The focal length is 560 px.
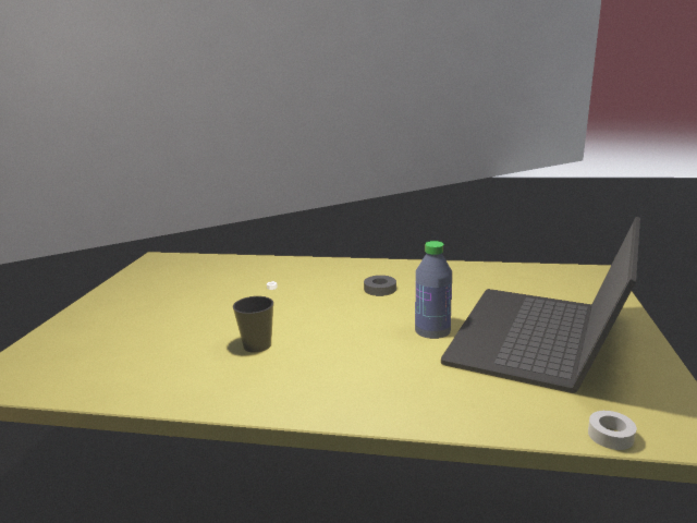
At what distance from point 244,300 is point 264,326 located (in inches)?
2.64

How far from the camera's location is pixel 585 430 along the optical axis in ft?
2.387

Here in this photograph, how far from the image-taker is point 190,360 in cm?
93.1

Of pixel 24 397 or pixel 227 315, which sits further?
pixel 227 315

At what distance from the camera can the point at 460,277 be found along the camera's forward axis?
1.221 m

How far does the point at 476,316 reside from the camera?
1.017 m

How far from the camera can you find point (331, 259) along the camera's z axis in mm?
1350

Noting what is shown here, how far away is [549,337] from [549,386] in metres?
0.138

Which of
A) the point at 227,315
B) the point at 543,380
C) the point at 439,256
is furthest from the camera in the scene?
the point at 227,315

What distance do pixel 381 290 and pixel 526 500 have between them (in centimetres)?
90.1

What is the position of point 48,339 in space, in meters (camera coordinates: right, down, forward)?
(-0.546, 0.142, 1.018)

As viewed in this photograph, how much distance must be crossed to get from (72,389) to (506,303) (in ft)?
2.503

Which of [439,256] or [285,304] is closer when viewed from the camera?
[439,256]

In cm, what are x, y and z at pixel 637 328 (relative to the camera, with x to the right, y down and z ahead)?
(50.6, 11.7, 97.8)

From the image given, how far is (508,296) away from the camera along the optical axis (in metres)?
1.090

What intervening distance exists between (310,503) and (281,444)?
3.201 ft

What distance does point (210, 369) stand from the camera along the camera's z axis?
0.900m

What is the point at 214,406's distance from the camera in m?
0.806

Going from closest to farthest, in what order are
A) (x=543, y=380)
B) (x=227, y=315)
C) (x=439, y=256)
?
(x=543, y=380) < (x=439, y=256) < (x=227, y=315)

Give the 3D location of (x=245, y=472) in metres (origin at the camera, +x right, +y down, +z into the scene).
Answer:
(-0.323, 0.662, 1.756)

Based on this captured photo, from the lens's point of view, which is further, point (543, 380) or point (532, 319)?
point (532, 319)

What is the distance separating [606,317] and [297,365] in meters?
0.466

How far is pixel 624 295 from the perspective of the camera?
2.379 feet
